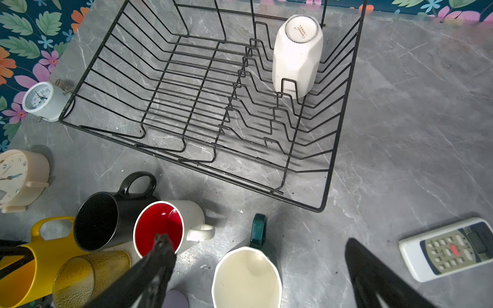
How wide does the white mug @ (x=298, y=45) measure? (Unit: millimetres)
About 70 millimeters across.
Say how far the white mug @ (x=298, y=45) is from the white remote control @ (x=452, y=248). (Unit: millimetres)
Somewhere around 363 millimeters.
Please compare the dish rack @ (x=175, y=94) and the white remote control @ (x=452, y=248) and say which is nearer to the camera.
The white remote control is closer to the camera.
